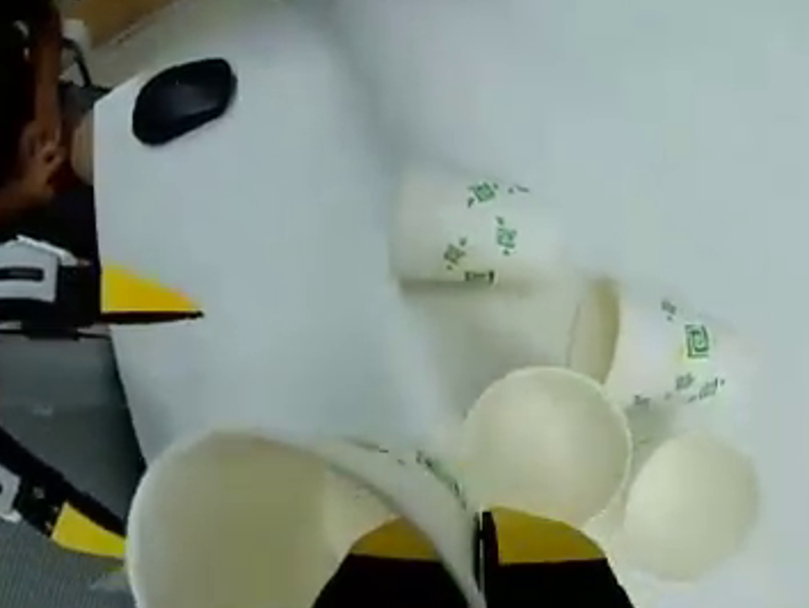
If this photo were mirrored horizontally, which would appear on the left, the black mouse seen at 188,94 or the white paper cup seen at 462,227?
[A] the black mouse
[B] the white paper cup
B
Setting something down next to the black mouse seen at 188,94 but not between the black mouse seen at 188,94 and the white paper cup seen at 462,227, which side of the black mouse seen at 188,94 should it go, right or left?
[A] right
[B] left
B
